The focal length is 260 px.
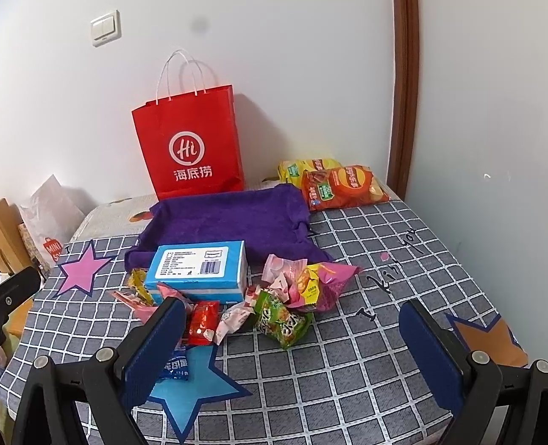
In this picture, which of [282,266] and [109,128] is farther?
[109,128]

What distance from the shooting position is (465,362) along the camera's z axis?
0.189 feet

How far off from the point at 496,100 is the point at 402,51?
0.319m

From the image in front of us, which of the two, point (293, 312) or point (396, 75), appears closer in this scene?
point (293, 312)

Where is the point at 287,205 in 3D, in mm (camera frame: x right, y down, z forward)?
(30, -37, 572)

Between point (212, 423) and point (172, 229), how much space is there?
42.3 centimetres

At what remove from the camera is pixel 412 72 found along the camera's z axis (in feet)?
1.831

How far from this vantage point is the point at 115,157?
2.142 feet

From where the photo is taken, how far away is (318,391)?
263mm

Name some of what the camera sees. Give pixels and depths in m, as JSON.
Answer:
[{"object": "purple towel", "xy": [240, 222], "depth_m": 0.560}, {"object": "blue star", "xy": [198, 387], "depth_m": 0.272}, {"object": "red bag", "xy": [190, 150], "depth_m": 0.559}, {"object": "blue box", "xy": [198, 271], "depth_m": 0.373}, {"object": "table", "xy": [363, 366], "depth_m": 0.277}]

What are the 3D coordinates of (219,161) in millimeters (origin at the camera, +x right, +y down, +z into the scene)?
(-126, -140, 585)

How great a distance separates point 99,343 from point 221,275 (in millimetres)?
246

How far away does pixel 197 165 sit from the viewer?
1.913 feet

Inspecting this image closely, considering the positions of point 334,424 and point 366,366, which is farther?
point 366,366

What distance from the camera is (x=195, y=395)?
0.263 metres

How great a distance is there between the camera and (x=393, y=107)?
66.7 centimetres

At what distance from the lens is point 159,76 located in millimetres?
551

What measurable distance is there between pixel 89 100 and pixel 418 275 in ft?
2.953
